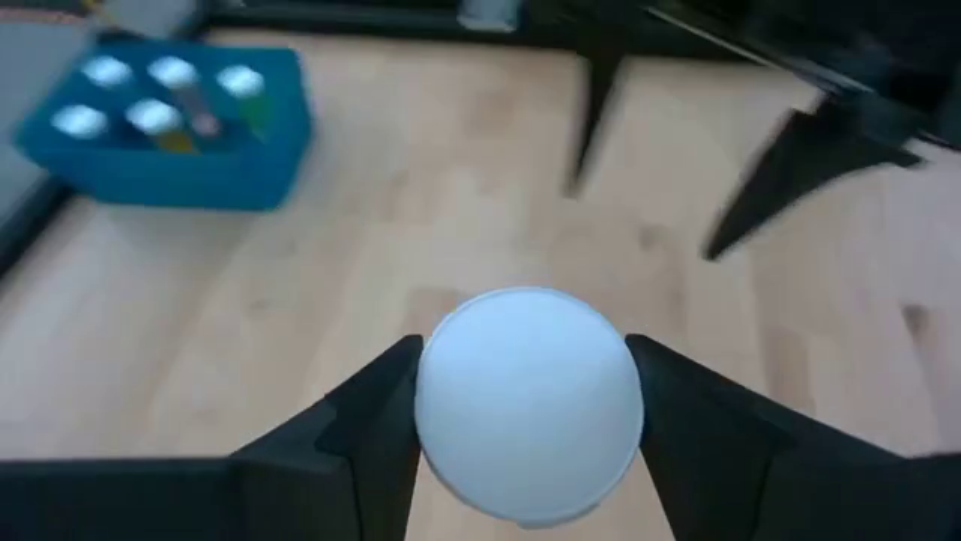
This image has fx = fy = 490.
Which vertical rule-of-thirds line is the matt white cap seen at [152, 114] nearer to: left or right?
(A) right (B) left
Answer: (B)
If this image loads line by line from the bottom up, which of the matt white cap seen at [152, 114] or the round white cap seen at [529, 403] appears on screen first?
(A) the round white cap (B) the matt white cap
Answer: (A)
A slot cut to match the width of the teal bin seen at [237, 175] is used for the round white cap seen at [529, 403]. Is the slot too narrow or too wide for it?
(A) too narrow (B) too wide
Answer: (B)
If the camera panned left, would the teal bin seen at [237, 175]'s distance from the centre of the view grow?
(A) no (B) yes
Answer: (A)
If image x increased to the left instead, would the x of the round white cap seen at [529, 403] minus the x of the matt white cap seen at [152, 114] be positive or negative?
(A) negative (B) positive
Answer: (A)
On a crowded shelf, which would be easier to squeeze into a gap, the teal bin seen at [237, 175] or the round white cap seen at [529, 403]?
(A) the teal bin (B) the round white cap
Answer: (B)
